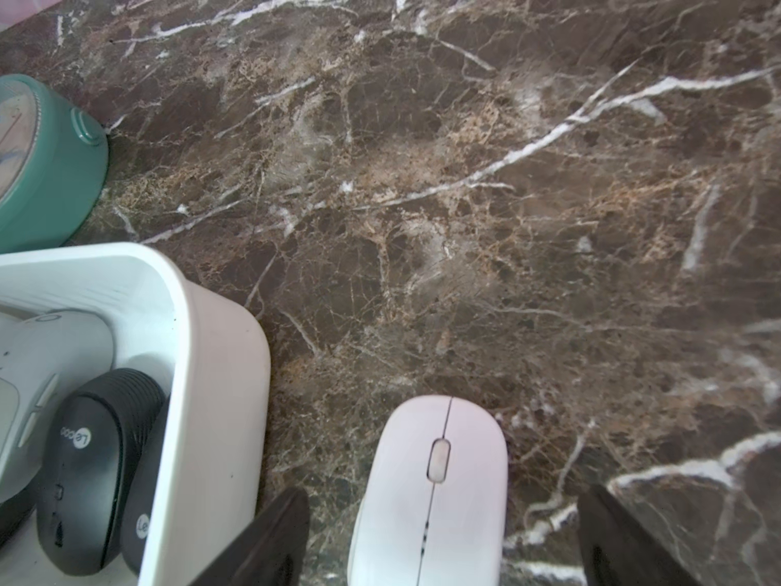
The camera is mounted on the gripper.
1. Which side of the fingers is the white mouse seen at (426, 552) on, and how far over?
Left by 0.5 centimetres.
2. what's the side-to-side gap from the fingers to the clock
Left by 27.7 centimetres.
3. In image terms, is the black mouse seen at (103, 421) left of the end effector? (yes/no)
Yes.
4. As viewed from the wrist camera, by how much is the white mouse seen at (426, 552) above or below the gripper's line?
Down by 4.5 centimetres.
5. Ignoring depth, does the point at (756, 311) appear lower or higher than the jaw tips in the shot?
Higher.
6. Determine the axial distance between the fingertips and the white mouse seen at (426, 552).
About 1.5 centimetres.
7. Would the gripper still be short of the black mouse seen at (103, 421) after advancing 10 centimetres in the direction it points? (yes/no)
No.
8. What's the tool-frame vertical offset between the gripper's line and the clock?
Up by 7.5 centimetres.
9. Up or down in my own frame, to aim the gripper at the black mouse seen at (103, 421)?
Down.
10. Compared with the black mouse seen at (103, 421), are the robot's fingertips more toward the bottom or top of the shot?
Bottom.
